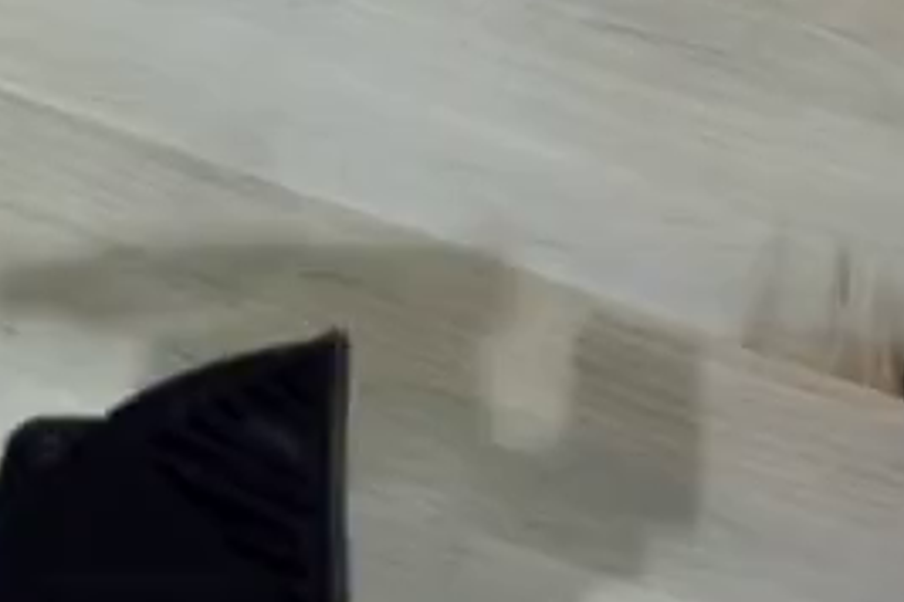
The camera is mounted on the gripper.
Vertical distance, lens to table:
17 in
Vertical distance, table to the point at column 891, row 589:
0 in
